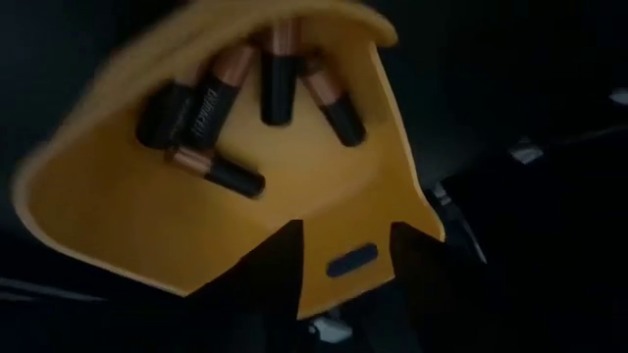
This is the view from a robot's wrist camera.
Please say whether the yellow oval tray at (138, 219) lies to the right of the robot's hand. No
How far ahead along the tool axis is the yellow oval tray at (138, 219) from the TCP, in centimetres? The yellow oval tray at (138, 219): 1.1 centimetres.
